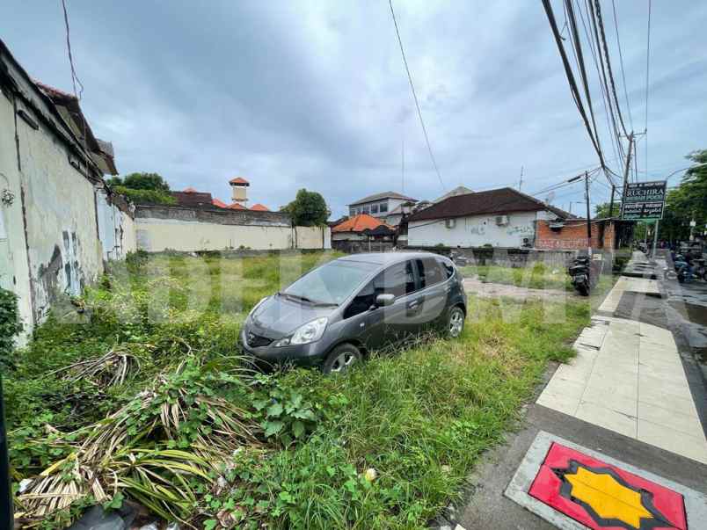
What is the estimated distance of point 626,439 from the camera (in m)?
2.43

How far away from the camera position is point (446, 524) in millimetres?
1709

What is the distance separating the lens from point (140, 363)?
2.82 m

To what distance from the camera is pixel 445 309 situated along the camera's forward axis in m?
4.23

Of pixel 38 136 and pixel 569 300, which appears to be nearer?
pixel 38 136

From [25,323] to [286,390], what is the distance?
2.73 m

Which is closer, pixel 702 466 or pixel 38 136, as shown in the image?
pixel 702 466

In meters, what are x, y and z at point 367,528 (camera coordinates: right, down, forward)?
(0.07, 1.40, 1.57)

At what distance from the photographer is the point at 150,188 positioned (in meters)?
29.0

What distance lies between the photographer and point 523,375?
338 cm

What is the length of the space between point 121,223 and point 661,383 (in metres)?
13.9

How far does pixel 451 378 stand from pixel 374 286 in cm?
127

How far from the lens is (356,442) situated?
213cm

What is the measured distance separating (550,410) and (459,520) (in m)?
1.67

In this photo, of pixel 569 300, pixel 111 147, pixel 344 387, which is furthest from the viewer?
pixel 111 147

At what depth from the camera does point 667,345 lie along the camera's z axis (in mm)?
4438

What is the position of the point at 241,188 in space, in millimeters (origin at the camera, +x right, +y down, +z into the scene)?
(-13157, -8978, 34656)

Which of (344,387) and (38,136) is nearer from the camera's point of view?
(344,387)

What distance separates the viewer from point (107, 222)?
7.94 meters

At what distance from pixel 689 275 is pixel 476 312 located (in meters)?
9.91

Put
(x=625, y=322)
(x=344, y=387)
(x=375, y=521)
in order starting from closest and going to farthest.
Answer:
(x=375, y=521) < (x=344, y=387) < (x=625, y=322)

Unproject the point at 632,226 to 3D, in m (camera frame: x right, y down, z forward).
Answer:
(23.24, -3.22, 24.58)

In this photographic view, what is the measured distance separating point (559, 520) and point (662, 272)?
54.9ft
